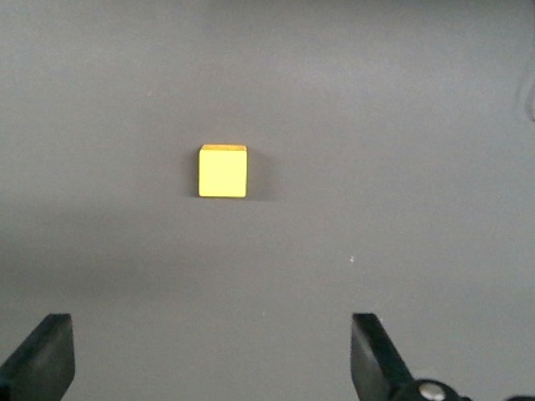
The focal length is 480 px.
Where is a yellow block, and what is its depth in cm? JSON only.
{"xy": [221, 161], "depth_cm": 50.4}
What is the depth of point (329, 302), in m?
0.58
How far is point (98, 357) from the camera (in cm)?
58.8
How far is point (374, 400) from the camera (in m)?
0.12
